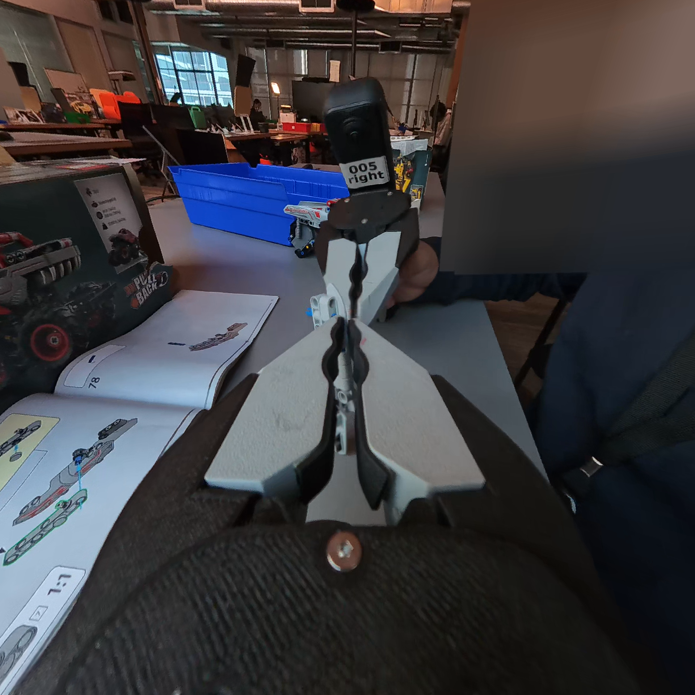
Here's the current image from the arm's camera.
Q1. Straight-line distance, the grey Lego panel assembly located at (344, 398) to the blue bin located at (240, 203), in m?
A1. 0.493 m

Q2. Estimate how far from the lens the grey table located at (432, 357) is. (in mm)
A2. 292 mm

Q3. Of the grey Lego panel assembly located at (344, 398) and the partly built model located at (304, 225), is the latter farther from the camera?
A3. yes

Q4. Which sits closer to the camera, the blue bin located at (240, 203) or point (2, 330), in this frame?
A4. point (2, 330)

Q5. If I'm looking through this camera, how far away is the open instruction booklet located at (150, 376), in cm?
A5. 23.7 cm

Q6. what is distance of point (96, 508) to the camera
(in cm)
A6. 15.9 cm

